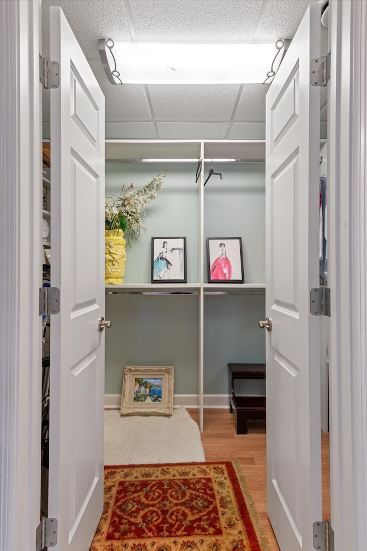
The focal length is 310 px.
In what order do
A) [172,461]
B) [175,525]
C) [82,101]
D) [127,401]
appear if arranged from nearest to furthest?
[82,101]
[175,525]
[172,461]
[127,401]

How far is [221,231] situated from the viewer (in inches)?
108

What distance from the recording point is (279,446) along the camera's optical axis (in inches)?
51.6

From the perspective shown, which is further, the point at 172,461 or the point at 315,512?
the point at 172,461

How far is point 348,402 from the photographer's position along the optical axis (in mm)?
823

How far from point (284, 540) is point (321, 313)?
0.98 metres

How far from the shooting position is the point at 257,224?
274 cm

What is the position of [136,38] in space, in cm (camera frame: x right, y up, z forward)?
(-24, 119, 154)

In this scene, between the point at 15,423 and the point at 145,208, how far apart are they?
2.16 meters

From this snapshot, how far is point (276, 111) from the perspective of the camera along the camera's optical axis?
138cm

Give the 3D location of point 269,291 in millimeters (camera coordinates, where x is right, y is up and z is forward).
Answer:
(417, -79, 1485)

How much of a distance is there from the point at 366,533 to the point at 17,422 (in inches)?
37.1

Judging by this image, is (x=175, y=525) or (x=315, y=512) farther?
(x=175, y=525)

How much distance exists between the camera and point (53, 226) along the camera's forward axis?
3.15 feet

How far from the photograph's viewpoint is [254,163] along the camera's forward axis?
8.93 feet

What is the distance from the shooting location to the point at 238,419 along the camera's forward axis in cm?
230

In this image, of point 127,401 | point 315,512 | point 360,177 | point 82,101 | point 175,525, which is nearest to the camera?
point 360,177

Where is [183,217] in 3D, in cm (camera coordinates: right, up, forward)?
(0, 52, 273)

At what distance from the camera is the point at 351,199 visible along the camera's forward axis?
819 mm

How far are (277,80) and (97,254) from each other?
1107mm

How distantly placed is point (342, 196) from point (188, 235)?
1.93 metres

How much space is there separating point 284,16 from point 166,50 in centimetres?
57
